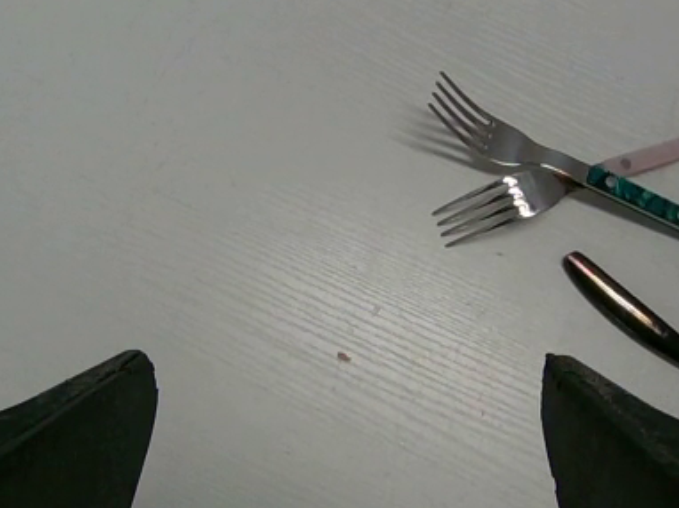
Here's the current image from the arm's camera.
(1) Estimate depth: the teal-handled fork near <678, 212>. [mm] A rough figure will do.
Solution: 374 mm
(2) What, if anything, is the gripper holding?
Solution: Nothing; the gripper is empty.
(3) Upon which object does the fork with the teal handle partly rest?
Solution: Another fork, with a pink handle.
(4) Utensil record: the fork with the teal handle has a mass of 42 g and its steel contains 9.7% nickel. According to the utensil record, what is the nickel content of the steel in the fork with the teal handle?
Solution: The steel in that fork contains 9.7% nickel.
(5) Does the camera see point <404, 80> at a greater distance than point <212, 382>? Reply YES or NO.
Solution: YES
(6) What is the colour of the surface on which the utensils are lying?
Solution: The surface is a pale greyish white.
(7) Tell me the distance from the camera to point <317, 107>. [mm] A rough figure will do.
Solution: 385 mm
